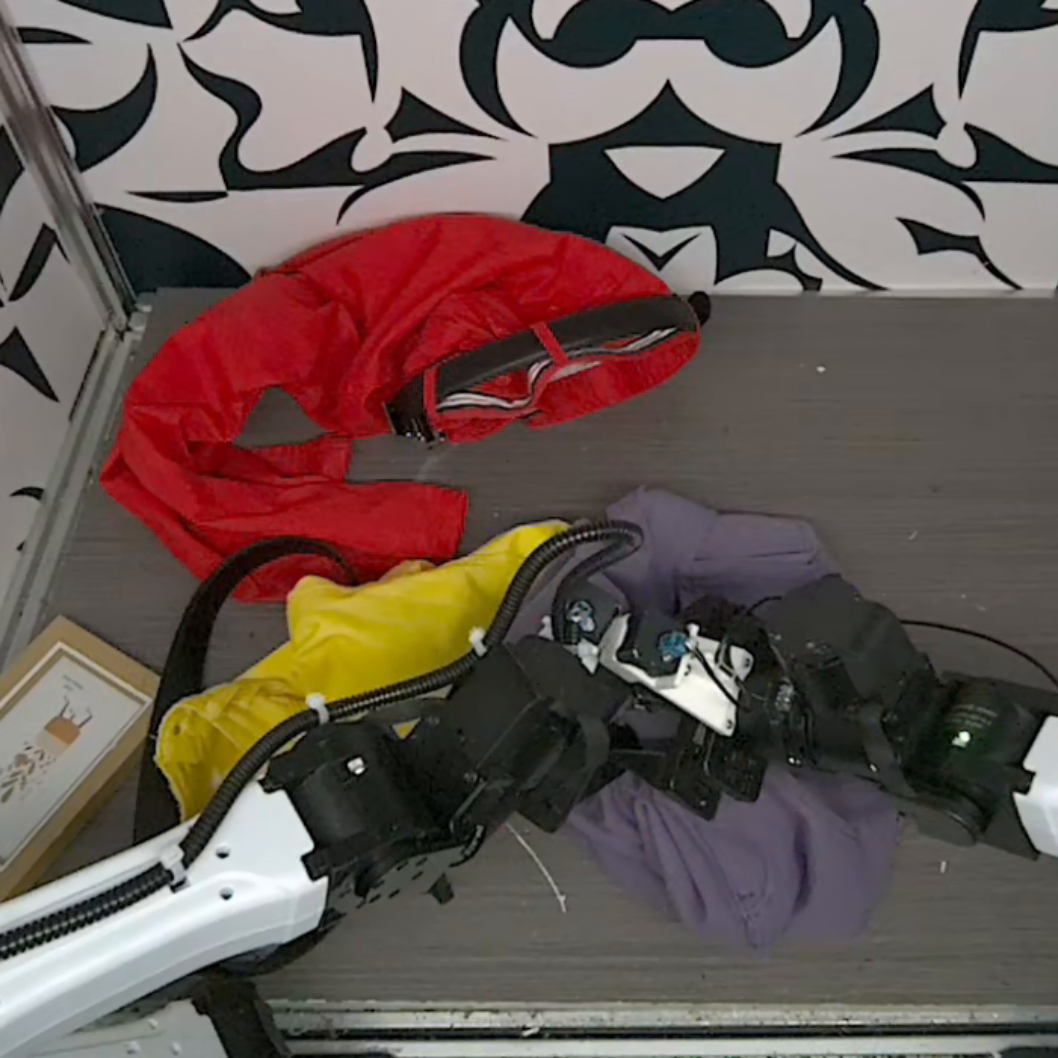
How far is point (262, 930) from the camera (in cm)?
50.6
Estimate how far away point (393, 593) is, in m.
0.848
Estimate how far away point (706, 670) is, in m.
0.648
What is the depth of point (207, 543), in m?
1.008
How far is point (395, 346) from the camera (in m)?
1.062
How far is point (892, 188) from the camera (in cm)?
116.3
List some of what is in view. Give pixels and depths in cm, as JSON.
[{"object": "purple trousers", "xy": [804, 853], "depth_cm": 79.1}, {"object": "black belt in red trousers", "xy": [413, 411], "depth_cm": 103.1}, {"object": "framed picture", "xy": [17, 767], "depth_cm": 89.5}]
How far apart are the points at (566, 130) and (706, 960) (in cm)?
73.8
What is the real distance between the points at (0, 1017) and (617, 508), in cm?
61.8
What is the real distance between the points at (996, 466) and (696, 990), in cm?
56.8
